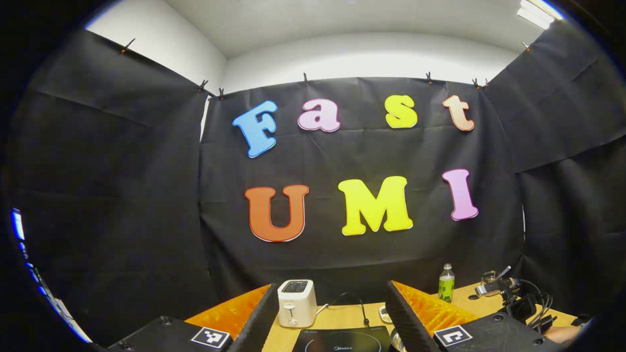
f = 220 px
1. Where along the depth axis is pixel (270, 99), counting from the camera?
118.0 cm or so.
2. depth of pixel (173, 301)
Maybe 60.6 cm.
3. Distance to pixel (257, 147) exceeds distance to pixel (337, 323) by how much?
It's 50.1 cm deeper.
4. what is distance of pixel (375, 341) to the camera
I'd estimate 39.1 cm.
